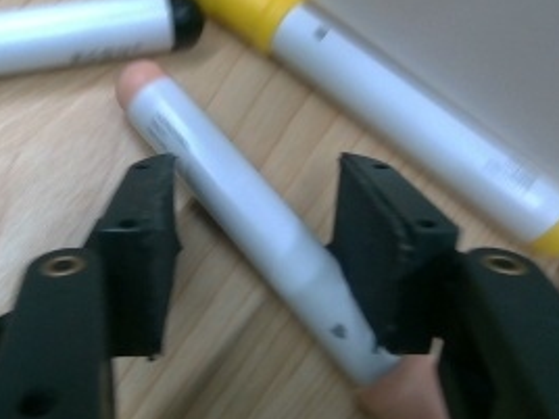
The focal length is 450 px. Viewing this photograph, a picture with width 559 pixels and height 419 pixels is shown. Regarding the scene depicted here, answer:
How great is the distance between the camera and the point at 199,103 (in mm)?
120

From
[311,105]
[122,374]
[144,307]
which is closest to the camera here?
[144,307]

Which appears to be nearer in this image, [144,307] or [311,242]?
[144,307]

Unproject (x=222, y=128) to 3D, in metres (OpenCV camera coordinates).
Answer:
(-0.015, -0.022, 0.119)

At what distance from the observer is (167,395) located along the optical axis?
0.097m

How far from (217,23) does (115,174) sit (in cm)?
5.4

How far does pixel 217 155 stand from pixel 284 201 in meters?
0.022

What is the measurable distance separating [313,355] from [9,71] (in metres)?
0.104

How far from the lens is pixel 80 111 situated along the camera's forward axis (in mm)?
114

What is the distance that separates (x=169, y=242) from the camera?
84 millimetres

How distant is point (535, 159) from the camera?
0.366 ft

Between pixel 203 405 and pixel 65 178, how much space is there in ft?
0.208

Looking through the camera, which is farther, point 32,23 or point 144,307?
point 32,23

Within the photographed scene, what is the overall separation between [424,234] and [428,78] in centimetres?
5.4

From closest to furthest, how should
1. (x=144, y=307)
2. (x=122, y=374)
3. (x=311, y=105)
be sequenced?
(x=144, y=307) → (x=122, y=374) → (x=311, y=105)

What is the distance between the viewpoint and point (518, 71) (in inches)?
3.85

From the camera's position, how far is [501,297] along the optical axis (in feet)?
0.223

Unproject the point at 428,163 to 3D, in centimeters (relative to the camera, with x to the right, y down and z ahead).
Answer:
(3.6, -1.1, 11.6)

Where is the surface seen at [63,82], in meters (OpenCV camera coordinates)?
(-0.058, -0.034, 0.116)

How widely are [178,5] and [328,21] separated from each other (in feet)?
0.127

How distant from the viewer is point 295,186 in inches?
4.62

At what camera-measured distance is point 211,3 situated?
12.0 cm

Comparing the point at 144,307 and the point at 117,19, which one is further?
the point at 117,19
